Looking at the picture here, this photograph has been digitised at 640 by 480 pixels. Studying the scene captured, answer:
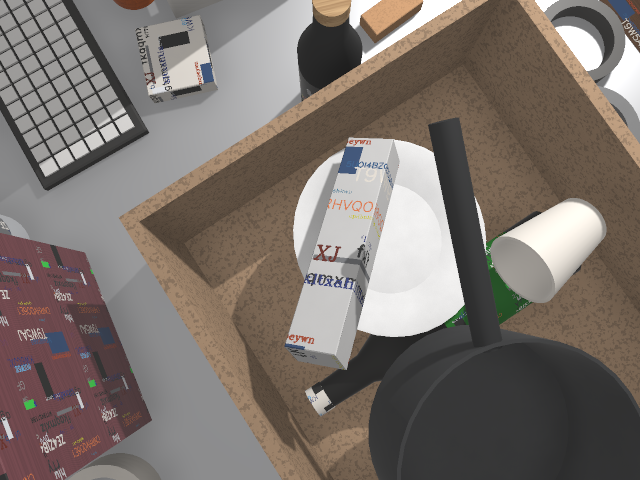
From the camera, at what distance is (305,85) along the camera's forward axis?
23.09 inches

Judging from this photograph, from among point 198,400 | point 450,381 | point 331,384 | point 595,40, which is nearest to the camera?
point 450,381

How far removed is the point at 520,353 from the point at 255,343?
273 millimetres

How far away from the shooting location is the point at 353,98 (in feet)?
1.798

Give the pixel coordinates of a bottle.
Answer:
[327,46]

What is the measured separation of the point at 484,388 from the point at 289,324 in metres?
0.215

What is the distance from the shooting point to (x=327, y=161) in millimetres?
579

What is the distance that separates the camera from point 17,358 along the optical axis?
433mm

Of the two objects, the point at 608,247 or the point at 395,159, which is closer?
the point at 395,159

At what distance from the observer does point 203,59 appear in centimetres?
66.4

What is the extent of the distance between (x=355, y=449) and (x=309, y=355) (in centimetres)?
21.9

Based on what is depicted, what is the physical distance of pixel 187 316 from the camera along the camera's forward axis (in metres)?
0.492

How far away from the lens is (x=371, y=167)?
21.04 inches

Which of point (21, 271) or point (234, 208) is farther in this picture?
point (234, 208)

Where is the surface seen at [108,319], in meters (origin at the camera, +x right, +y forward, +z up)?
(-0.228, 0.649, -0.086)

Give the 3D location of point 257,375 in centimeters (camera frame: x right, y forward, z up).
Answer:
(-6.1, 58.6, -13.2)

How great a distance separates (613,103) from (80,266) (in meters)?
0.603

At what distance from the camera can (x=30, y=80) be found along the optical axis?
0.675m
